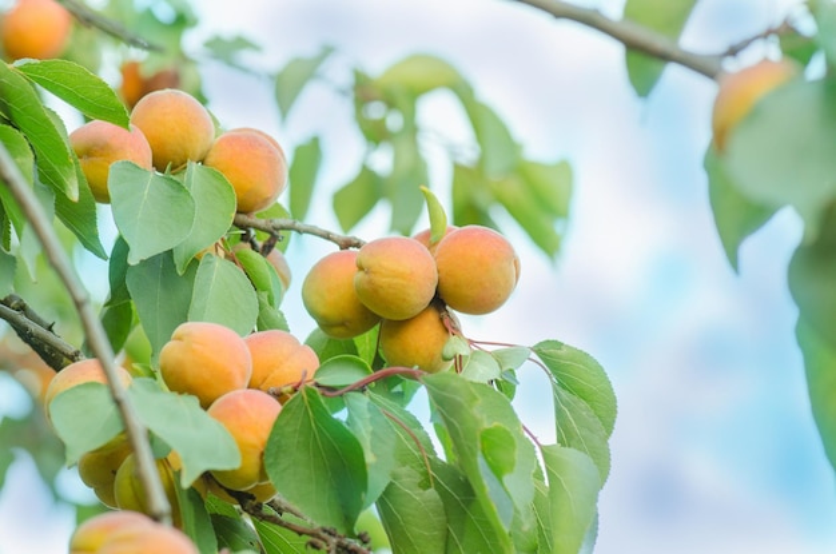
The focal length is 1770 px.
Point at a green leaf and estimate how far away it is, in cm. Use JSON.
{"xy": [485, 450], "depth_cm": 77.5}
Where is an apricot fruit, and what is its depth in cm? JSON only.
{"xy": [246, 434], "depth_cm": 75.8}
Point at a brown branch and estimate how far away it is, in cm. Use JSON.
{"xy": [297, 228], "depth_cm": 95.3}
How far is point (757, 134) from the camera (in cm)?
60.1
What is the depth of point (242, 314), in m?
0.87
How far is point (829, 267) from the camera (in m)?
0.60
